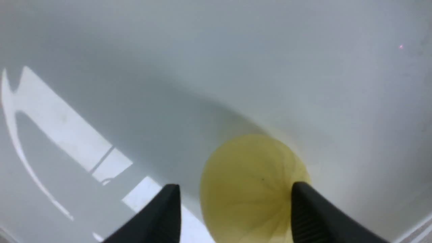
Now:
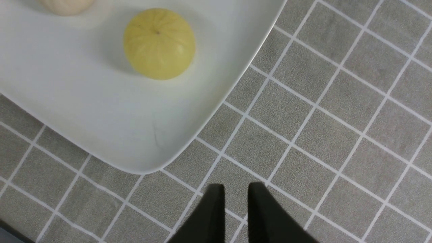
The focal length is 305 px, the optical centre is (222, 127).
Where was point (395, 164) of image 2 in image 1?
out of view
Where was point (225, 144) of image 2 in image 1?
out of view
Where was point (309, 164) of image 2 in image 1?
out of view
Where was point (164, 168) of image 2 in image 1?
out of view
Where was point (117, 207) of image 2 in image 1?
out of view
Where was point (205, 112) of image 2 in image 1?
out of view
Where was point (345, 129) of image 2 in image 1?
out of view
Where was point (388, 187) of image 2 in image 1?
out of view
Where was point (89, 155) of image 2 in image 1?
out of view
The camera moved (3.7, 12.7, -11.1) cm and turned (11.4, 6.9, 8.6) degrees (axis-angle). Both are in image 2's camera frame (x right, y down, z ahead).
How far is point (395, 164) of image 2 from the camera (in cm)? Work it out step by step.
Same point in image 1: out of view, so can't triangulate
Estimated depth ≈ 27.2 cm
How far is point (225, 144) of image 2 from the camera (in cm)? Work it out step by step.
Same point in image 1: out of view, so can't triangulate
Estimated depth ≈ 27.3 cm
